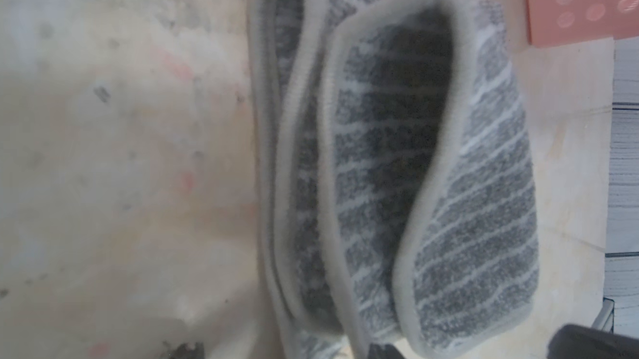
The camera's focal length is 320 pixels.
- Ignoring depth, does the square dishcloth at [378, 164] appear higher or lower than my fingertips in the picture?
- Higher
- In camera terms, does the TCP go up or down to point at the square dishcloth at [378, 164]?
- Up
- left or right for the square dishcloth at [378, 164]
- Right
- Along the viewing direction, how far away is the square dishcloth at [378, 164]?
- Roughly 99 millimeters
